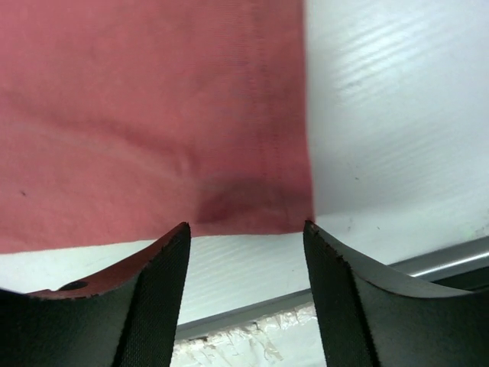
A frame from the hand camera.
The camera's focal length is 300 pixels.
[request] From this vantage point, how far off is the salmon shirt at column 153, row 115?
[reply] 0.134 m
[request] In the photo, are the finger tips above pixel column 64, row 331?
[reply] yes
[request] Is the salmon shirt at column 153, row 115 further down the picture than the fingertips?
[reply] no
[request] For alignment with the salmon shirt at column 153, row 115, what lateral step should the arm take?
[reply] left by 0.042 m
